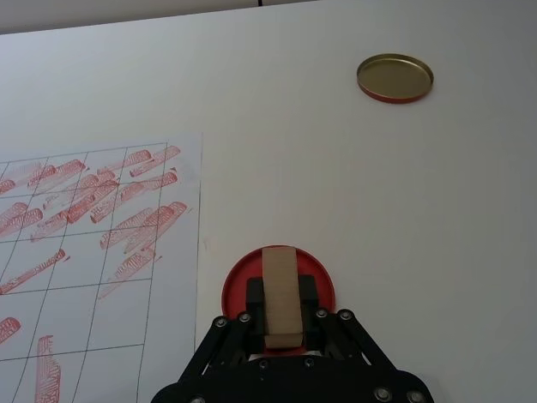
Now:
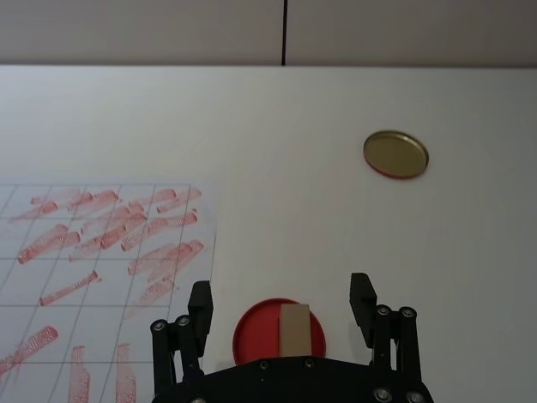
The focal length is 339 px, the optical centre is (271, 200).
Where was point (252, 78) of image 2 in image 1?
[228, 23]
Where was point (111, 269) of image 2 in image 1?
[80, 245]
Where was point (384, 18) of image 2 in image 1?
out of view
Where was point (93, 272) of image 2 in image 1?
[60, 250]
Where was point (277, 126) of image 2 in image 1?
[261, 69]
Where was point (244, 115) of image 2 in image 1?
[221, 62]
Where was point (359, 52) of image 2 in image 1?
out of view
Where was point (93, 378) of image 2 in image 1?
[64, 372]
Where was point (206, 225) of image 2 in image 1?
[188, 183]
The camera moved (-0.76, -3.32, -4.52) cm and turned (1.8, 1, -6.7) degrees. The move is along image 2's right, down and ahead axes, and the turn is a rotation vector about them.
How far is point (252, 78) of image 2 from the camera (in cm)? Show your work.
Match in image 1: (228, 23)
Lens distortion: small
With the camera's turn undone = (228, 23) rotated by (-1.8, -1, 6.7) degrees = (243, 32)
Shift in y = 32 - 78 = -46 px
Pixels from centre = 32 - 200 = -168 px
Depth = (focal length * move down - pixels from centre * move ahead) / shift = (339 * (-3.32) - (-168) * (-4.52)) / (-46) = (-1125.48 - 759.36) / (-46) = -1884.84 / (-46) = 41.0 cm
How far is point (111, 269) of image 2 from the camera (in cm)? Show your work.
Match in image 1: (80, 245)
Lens distortion: small
With the camera's turn undone = (80, 245) rotated by (-1.8, -1, 6.7) degrees = (67, 233)
Shift in x = 67 - 111 = -44 px
Pixels from centre = 67 - 271 = -204 px
Depth = (focal length * move right - pixels from centre * move ahead) / shift = (339 * (-0.76) - (-204) * (-4.52)) / (-44) = (-257.64 - 922.08) / (-44) = -1179.72 / (-44) = 26.8 cm
